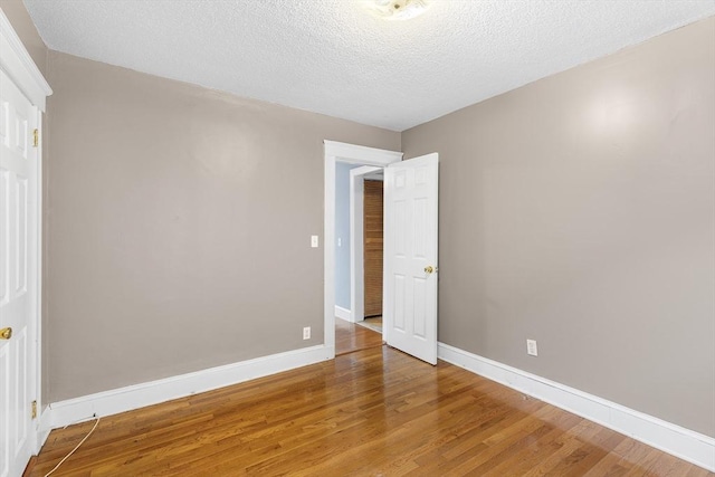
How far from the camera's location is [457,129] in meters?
3.27

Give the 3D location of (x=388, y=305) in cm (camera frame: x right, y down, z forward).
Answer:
(35, 77, 388)

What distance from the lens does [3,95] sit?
150 cm

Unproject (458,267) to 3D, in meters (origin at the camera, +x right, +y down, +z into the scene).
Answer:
(0.98, 0.28, 3.29)

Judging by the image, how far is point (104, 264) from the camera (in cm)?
238

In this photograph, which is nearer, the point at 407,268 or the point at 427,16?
the point at 427,16

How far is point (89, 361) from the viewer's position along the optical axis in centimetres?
233

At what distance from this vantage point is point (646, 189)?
6.85ft

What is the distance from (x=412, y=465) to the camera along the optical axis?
6.14 ft

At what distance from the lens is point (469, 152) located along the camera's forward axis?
10.4ft

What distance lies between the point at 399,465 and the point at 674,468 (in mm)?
1502

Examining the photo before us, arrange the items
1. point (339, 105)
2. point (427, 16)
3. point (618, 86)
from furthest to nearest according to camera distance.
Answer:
1. point (339, 105)
2. point (618, 86)
3. point (427, 16)

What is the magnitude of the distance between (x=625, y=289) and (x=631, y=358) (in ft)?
1.42

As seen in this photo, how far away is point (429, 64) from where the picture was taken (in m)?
2.36

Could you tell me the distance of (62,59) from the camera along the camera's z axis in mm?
2219

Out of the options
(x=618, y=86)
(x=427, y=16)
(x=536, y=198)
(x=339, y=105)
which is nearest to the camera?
(x=427, y=16)

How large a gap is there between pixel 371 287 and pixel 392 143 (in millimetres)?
2168

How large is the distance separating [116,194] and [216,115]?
97cm

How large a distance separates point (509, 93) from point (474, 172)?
0.70m

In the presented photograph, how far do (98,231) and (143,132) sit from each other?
2.58 ft

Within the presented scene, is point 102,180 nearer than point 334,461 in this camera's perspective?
No

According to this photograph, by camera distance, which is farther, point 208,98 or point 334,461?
point 208,98

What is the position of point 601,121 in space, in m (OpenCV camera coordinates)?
(1.65, -0.80, 2.29)
